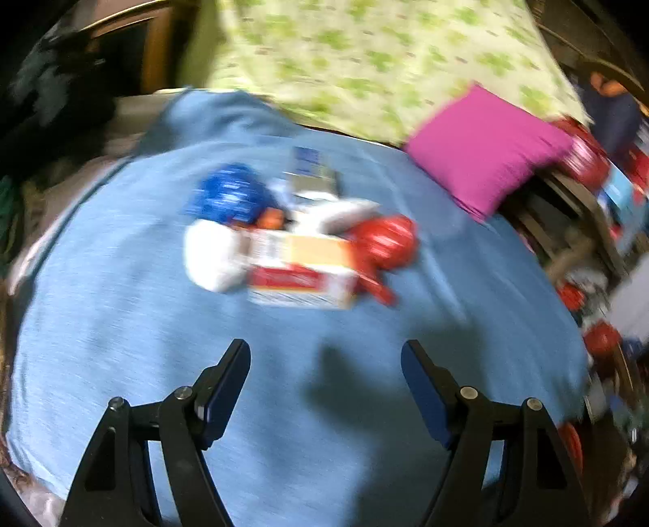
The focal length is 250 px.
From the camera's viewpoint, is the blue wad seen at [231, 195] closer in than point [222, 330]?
no

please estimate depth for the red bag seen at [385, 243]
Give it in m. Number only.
0.240

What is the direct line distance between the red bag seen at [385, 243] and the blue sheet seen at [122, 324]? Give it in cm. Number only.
25.6

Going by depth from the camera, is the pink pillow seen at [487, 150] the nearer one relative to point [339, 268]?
no

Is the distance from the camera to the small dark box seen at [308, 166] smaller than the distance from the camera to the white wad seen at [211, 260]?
no

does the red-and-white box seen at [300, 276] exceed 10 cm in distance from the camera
yes

